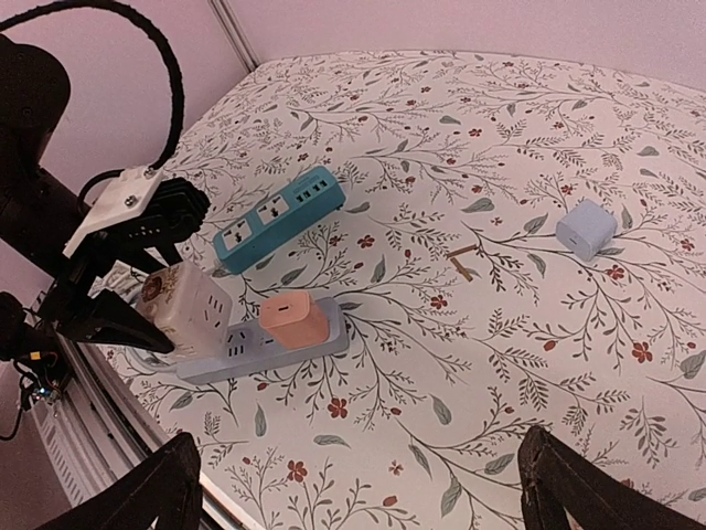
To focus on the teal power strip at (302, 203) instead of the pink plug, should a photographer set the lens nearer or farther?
farther
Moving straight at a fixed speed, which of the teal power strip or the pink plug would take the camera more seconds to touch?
the teal power strip
